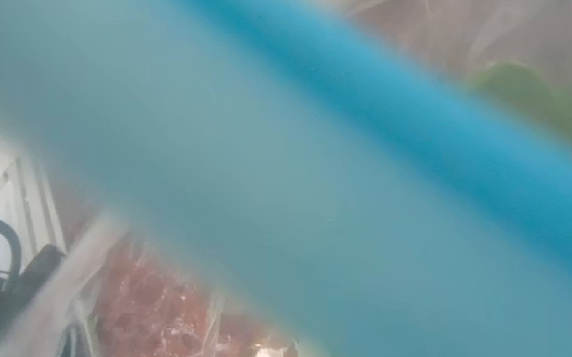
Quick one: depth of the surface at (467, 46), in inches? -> 12 in.
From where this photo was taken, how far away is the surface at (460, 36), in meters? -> 0.30 m.
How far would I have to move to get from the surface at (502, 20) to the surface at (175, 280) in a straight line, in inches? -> 11 in.
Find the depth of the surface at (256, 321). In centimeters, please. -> 29 cm.
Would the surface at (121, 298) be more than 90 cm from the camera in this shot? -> No.
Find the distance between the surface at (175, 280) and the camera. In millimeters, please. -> 338 mm.
